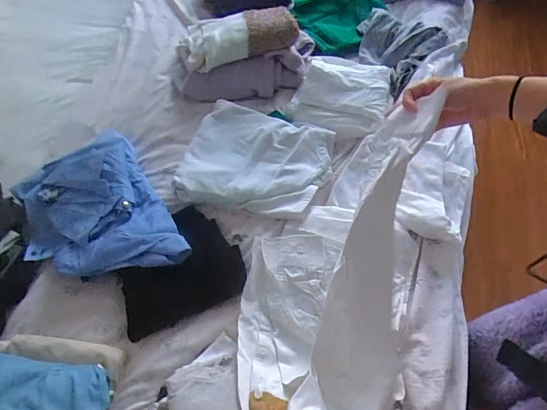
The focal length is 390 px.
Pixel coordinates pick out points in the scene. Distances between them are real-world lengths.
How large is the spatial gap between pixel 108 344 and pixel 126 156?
39.6 cm

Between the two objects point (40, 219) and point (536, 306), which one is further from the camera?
point (40, 219)

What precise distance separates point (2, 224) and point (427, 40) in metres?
1.153

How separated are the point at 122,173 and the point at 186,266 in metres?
0.261

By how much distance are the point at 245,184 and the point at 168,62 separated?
456 mm

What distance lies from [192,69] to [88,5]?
2.252 feet

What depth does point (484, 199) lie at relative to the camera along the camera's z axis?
5.114ft

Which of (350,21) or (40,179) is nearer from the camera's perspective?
(40,179)

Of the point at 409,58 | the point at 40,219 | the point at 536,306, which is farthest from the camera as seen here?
the point at 409,58

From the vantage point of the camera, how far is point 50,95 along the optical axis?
1180 millimetres

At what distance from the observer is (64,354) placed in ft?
2.271

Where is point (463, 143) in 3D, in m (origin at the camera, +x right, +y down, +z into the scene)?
(0.408, -0.131, 0.843)

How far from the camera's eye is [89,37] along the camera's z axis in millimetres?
1291

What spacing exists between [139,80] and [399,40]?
2.290ft

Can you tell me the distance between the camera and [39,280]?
783 millimetres

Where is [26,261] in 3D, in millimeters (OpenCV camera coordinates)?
(-502, 114, 795)

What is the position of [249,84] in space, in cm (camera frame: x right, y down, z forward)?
(-5.9, -29.5, 95.5)

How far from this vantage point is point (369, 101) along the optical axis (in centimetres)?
90.5

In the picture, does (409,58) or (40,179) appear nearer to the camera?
(40,179)

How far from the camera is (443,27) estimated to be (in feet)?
3.484

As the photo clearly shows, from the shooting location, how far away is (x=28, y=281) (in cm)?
80.0

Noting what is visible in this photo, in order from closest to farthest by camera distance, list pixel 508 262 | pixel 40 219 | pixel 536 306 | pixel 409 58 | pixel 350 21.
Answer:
pixel 536 306 < pixel 40 219 < pixel 409 58 < pixel 350 21 < pixel 508 262

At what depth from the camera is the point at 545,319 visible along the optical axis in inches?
19.26
